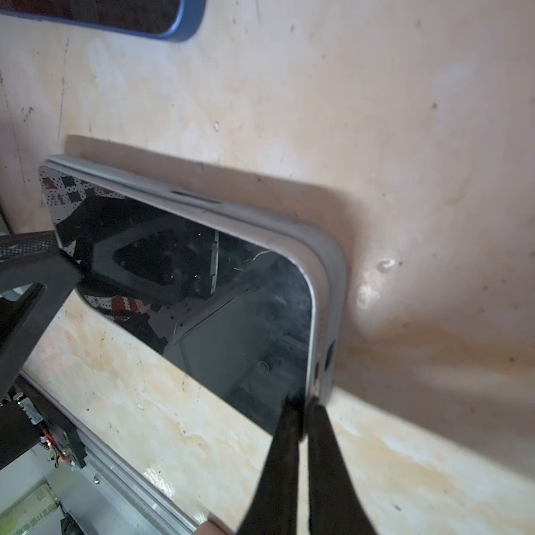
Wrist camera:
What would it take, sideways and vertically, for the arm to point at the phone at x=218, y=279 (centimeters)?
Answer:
Left: 2.5 cm, up: 4.0 cm.
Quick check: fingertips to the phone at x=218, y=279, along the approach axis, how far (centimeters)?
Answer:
About 2.0 cm.
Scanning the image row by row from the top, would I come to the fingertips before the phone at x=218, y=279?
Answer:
No.
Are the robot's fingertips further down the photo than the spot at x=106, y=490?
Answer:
No.
